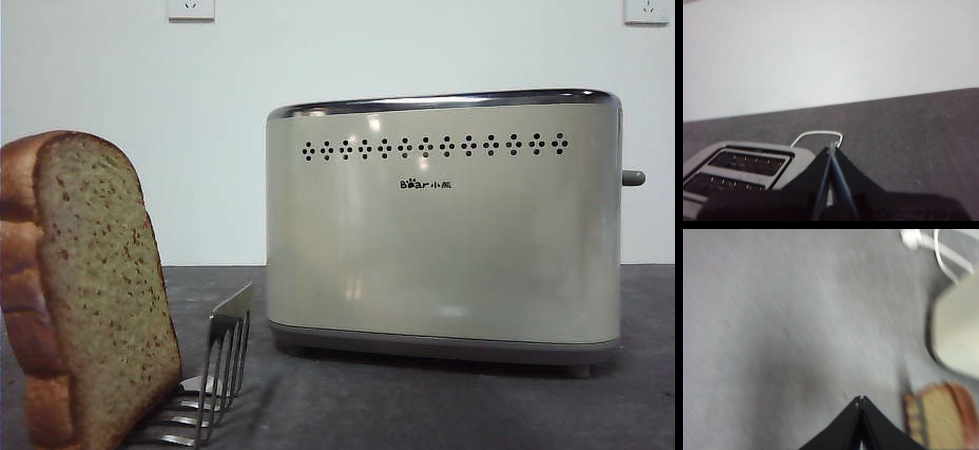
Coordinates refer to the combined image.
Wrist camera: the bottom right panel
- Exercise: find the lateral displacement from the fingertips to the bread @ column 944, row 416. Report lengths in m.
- Right 0.087 meters.
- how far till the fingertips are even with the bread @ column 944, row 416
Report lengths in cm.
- 10.3 centimeters.
